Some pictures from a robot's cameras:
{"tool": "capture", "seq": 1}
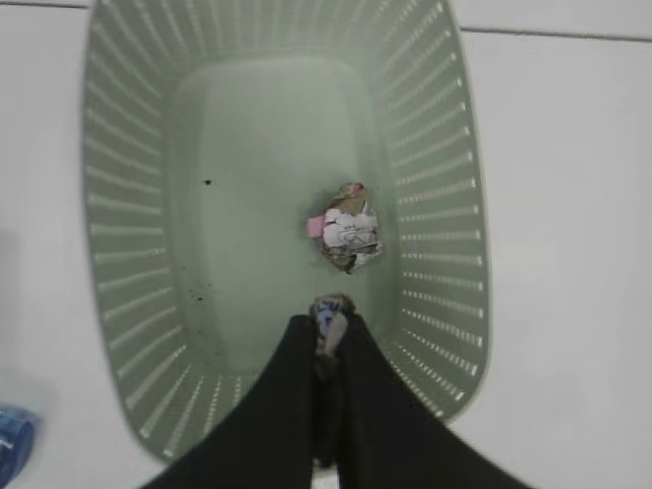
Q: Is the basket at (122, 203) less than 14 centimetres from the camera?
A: No.
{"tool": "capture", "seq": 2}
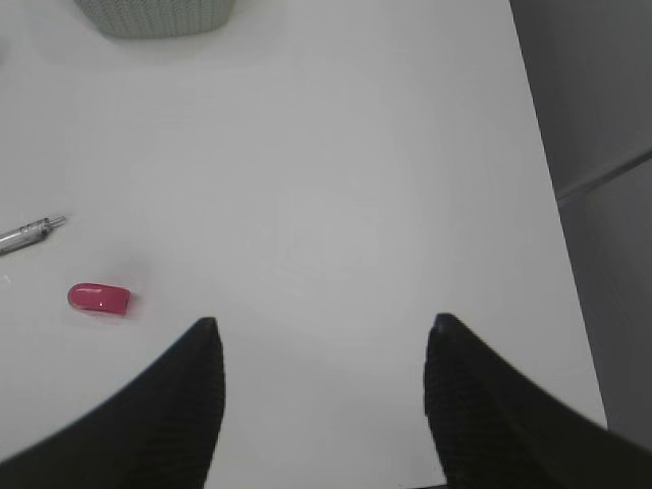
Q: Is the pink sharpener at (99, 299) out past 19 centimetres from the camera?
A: Yes.
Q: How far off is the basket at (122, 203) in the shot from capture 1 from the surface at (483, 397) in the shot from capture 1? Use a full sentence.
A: The distance from the surface at (483, 397) in the shot from capture 1 to the basket at (122, 203) in the shot from capture 1 is 23.1 centimetres.
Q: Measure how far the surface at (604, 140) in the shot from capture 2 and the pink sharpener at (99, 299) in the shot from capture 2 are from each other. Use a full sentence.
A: The direct distance between the surface at (604, 140) in the shot from capture 2 and the pink sharpener at (99, 299) in the shot from capture 2 works out to 59.1 centimetres.
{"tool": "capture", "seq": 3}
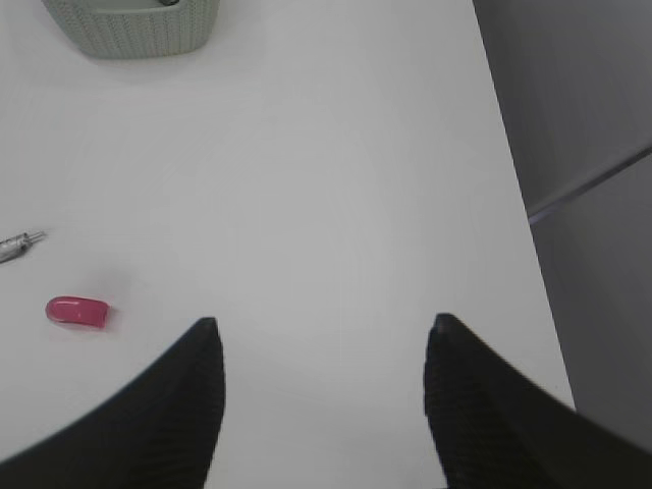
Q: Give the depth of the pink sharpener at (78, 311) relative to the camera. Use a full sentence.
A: The camera's distance to the pink sharpener at (78, 311) comes out to 35.7 centimetres.
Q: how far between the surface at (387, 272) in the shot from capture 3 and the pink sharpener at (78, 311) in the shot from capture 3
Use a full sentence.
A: The distance separating the surface at (387, 272) in the shot from capture 3 and the pink sharpener at (78, 311) in the shot from capture 3 is roughly 24.8 centimetres.
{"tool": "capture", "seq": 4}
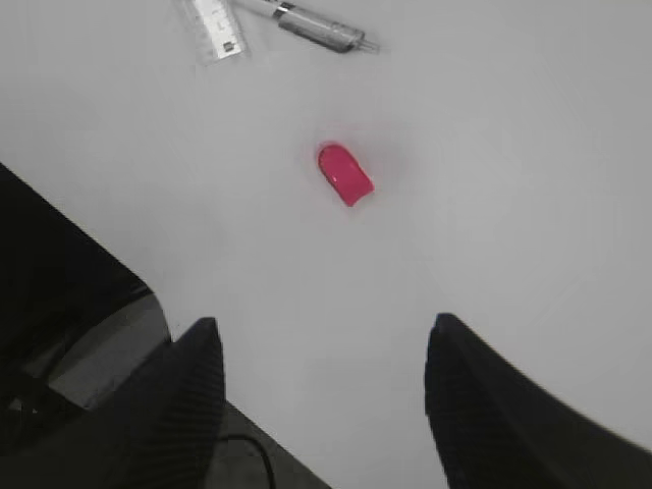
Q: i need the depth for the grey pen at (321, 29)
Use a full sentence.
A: Measured from the camera, the grey pen at (321, 29) is 28.7 centimetres away.
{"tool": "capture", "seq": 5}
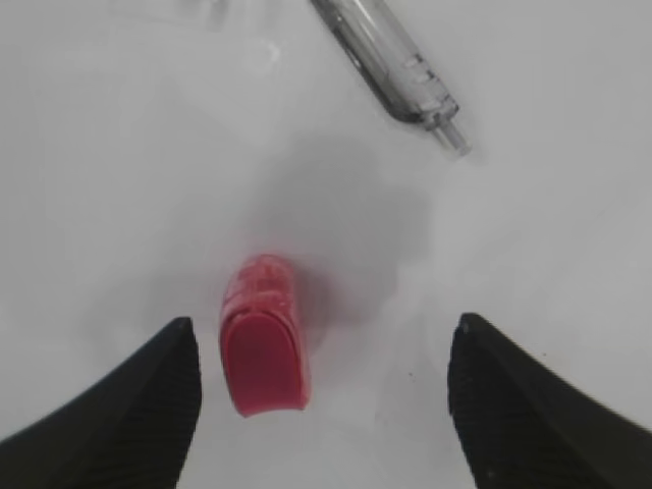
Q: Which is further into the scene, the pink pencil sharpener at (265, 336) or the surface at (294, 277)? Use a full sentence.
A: Looking at the pink pencil sharpener at (265, 336) and the surface at (294, 277), the one further back is the surface at (294, 277).
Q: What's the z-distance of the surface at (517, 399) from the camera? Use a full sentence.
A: In camera coordinates, the surface at (517, 399) has a depth of 8.6 centimetres.
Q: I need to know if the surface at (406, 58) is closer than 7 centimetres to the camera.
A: No.
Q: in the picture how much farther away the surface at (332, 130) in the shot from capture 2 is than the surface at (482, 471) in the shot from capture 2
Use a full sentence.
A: The surface at (332, 130) in the shot from capture 2 is more remote from the camera than the surface at (482, 471) in the shot from capture 2 by 37.4 centimetres.
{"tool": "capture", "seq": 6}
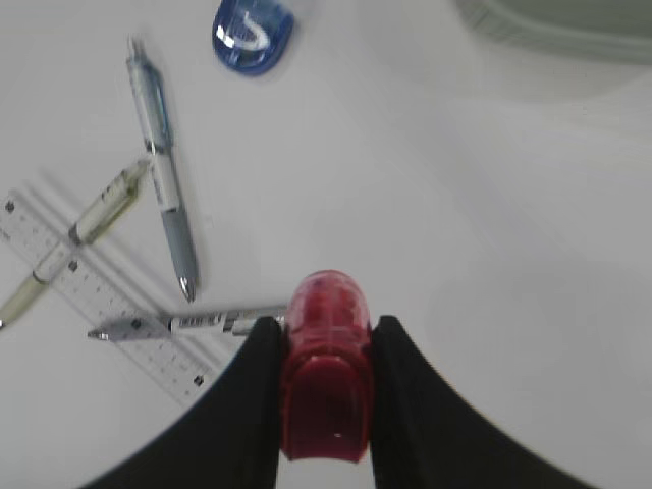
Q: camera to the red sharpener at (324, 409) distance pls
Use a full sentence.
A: Measured from the camera, the red sharpener at (324, 409) is 9.7 centimetres away.
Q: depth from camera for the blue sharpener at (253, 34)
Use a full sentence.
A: Measured from the camera, the blue sharpener at (253, 34) is 26.2 centimetres away.
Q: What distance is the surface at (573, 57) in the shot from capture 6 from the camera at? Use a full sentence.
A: The surface at (573, 57) in the shot from capture 6 appears at a camera distance of 26.0 centimetres.
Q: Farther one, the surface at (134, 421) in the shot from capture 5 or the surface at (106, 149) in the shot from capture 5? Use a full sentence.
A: Comparing the surface at (134, 421) in the shot from capture 5 with the surface at (106, 149) in the shot from capture 5, the object at greater depth is the surface at (106, 149) in the shot from capture 5.
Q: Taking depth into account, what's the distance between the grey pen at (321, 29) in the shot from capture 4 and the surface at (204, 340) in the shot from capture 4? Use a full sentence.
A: The distance from the grey pen at (321, 29) in the shot from capture 4 to the surface at (204, 340) in the shot from capture 4 is 23.1 centimetres.
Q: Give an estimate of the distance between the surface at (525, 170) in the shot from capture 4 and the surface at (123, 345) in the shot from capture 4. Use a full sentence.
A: The distance separating the surface at (525, 170) in the shot from capture 4 and the surface at (123, 345) in the shot from capture 4 is roughly 28.5 centimetres.
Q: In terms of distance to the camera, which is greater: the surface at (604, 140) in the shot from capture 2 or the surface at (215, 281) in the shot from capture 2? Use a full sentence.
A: Out of the surface at (604, 140) in the shot from capture 2 and the surface at (215, 281) in the shot from capture 2, the one further from the camera is the surface at (604, 140) in the shot from capture 2.
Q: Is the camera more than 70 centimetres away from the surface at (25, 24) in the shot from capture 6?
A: No.
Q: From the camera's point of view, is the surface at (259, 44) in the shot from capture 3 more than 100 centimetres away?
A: No.
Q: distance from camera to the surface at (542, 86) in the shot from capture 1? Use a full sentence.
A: The surface at (542, 86) in the shot from capture 1 lies at roughly 31.9 centimetres from the camera.
